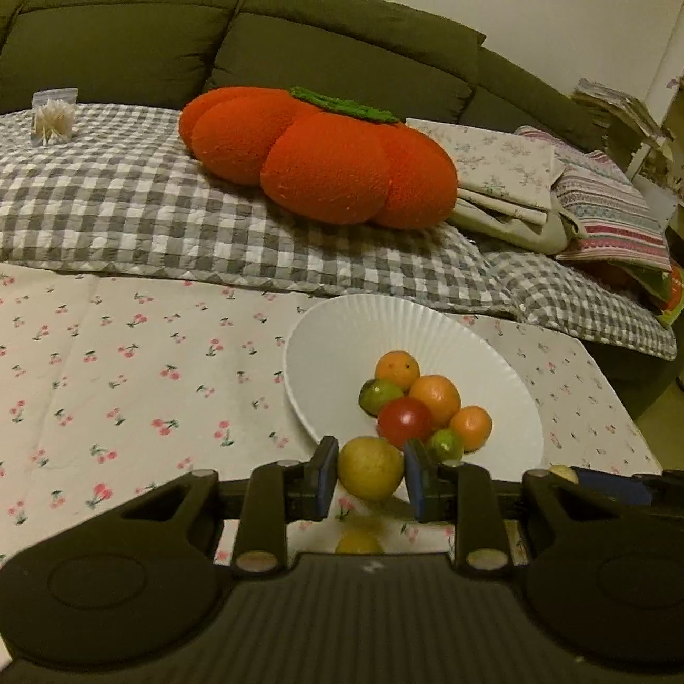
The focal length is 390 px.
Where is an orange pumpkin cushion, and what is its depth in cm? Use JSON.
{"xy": [324, 158], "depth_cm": 33.1}
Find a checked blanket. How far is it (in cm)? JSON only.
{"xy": [114, 200], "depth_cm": 29.3}
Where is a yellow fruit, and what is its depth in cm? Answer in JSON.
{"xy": [370, 467], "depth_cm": 14.3}
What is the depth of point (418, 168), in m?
0.387
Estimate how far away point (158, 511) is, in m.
0.077
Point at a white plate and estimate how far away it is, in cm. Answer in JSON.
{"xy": [324, 342], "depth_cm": 29.8}
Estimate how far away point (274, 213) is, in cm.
37.6
